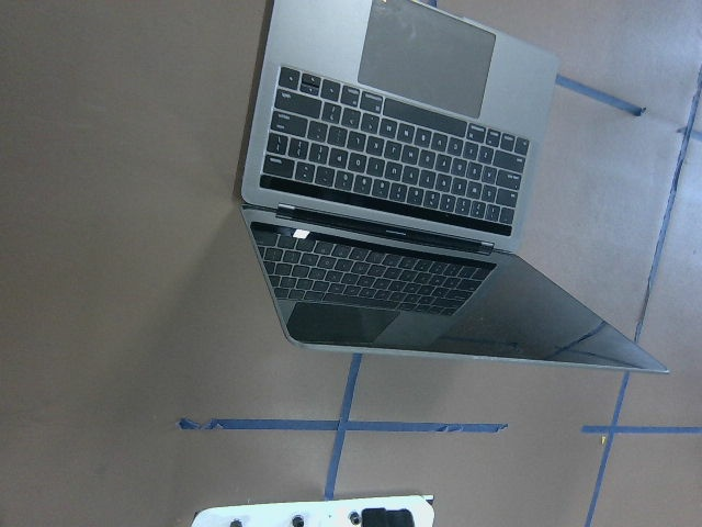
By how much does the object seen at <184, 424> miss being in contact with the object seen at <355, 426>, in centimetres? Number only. 1.3
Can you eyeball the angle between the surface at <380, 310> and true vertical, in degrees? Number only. 15
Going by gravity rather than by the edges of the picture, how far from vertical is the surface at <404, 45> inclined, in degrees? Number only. 89
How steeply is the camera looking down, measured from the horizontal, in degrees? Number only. 65
